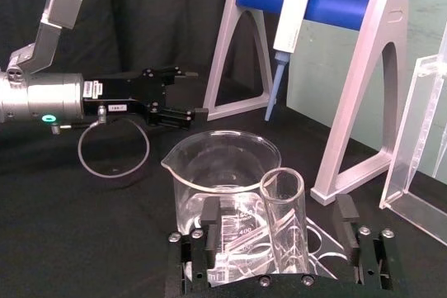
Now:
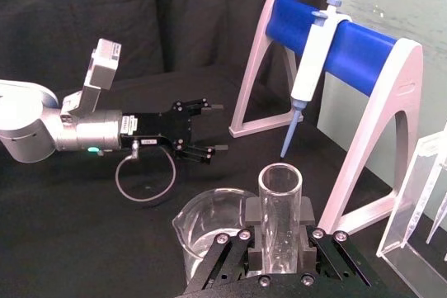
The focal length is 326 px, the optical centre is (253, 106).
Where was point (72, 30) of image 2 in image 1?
[14, 22]
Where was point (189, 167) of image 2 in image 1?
[161, 149]
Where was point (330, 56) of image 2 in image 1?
[311, 3]
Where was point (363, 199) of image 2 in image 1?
[353, 160]
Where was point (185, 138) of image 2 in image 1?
[159, 101]
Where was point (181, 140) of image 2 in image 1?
[155, 103]
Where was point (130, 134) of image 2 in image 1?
[95, 98]
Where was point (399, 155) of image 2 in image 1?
[388, 102]
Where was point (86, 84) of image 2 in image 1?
[43, 21]
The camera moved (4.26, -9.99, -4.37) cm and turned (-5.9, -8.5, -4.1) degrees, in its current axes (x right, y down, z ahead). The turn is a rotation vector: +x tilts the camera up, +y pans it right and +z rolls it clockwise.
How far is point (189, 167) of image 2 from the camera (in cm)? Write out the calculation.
Match in image 1: (161, 149)
Lens distortion: small
Without the rotation = (161, 149) rotated by (5.9, 8.5, 4.1) degrees = (210, 110)
Parallax in y = 110 - 167 = -57 px
Pixels from centre = 110 - 106 = 4 px
Depth = (focal length × move down - pixels from centre × move ahead) / parallax = (326 × (-9.99) - 4 × (-4.37)) / (-57) = (-3256.74 - (-17.48)) / (-57) = -3239.26 / (-57) = 56.8 cm
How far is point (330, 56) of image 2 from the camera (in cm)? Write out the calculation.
Match in image 1: (311, 3)
Lens distortion: small
Without the rotation = (311, 3) rotated by (5.9, 8.5, 4.1) degrees = (375, -34)
Parallax in y = -34 - 56 = -90 px
Pixels from centre = -34 - 106 = -140 px
Depth = (focal length × move down - pixels from centre × move ahead) / parallax = (326 × (-9.99) - (-140) × (-4.37)) / (-90) = (-3256.74 - 611.8) / (-90) = -3868.54 / (-90) = 43.0 cm
